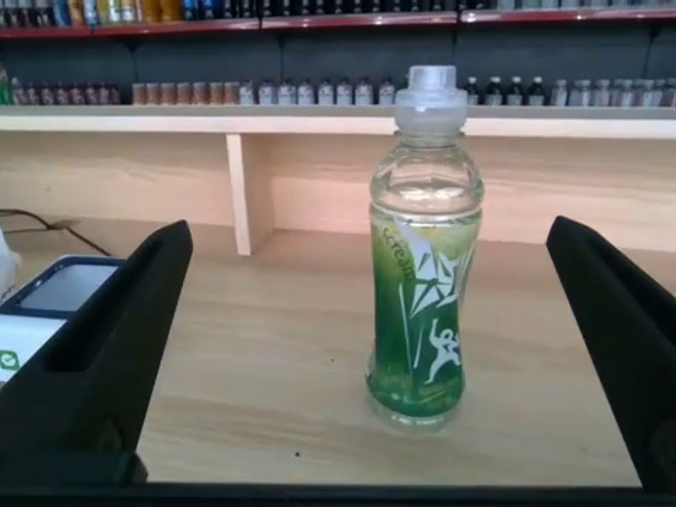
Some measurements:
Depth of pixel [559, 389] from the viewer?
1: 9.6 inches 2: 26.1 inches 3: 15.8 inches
3

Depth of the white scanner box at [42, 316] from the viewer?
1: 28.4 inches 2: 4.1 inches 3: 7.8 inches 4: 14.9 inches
4

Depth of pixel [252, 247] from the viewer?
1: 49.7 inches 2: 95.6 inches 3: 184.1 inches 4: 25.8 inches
4

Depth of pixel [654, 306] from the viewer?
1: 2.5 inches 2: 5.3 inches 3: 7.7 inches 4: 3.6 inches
4

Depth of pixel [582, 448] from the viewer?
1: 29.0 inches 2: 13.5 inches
2

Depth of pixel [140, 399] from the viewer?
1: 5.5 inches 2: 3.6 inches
2

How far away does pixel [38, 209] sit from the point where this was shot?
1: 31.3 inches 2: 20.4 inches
1

